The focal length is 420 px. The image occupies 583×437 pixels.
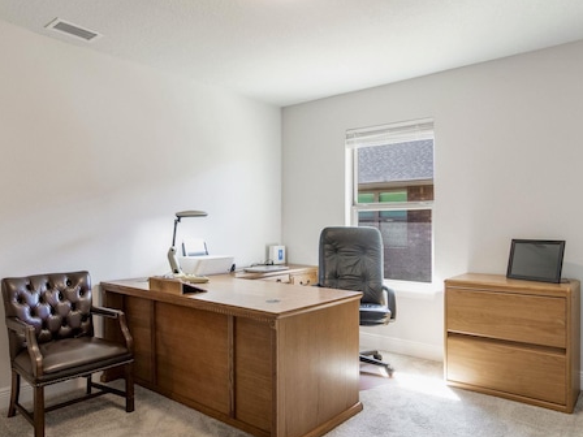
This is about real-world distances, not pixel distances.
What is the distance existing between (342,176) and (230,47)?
66.9 inches

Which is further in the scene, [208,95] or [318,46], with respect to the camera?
[208,95]

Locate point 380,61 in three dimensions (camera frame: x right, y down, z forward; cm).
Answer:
(70, -124, 341)

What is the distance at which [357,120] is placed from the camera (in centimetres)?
417

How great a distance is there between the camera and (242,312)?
2185mm

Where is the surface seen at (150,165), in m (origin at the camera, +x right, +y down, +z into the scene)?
(-1.16, -0.43, 3.50)

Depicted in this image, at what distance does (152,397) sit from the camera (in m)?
2.84

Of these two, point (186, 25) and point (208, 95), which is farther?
point (208, 95)

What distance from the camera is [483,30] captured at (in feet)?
9.37

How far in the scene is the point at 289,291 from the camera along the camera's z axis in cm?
270

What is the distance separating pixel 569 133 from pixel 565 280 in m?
1.04

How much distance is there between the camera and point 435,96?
12.0 ft

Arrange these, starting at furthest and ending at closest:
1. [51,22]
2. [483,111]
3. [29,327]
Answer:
[483,111], [51,22], [29,327]

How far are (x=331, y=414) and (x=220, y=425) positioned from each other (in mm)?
645

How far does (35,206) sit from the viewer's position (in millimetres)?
2844

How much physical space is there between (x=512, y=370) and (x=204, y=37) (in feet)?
10.0

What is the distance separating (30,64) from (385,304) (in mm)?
3099

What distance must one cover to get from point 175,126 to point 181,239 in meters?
0.98

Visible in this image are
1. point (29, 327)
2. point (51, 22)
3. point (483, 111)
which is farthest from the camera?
point (483, 111)

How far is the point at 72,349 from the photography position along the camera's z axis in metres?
2.42

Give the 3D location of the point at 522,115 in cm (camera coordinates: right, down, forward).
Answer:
(174, -78, 325)

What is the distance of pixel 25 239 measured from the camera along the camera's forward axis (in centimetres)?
279
